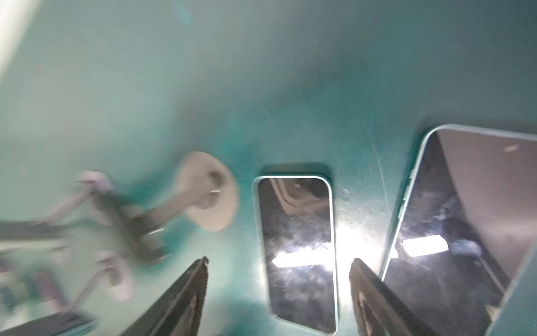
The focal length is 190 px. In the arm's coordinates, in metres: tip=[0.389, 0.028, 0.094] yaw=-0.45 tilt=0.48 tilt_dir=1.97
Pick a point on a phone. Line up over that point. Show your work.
Phone: pixel (293, 198)
Spot straight below the gripper: (310, 208)
Gap right in the picture: about -0.016 m
Gap up in the picture: about 0.007 m
Picture right, in the arm's axes = (cos(yaw), sin(yaw)) = (cos(-0.45), sin(-0.45)) = (0.900, -0.435)
Picture up, in the arm's axes = (-sin(yaw), cos(yaw)) = (0.435, 0.900)
Move = gap right * picture right + gap up * picture up = -0.016 * (0.900, -0.435) + 0.007 * (0.435, 0.900) = (-0.011, 0.013) m
New position = tip + move = (0.389, 0.028) + (-0.011, 0.013) = (0.378, 0.041) m
Distance to move = sqrt((-0.011)^2 + 0.013^2) = 0.017 m
Lined up before the move (within 0.02 m)? 0.017 < 0.02, so yes
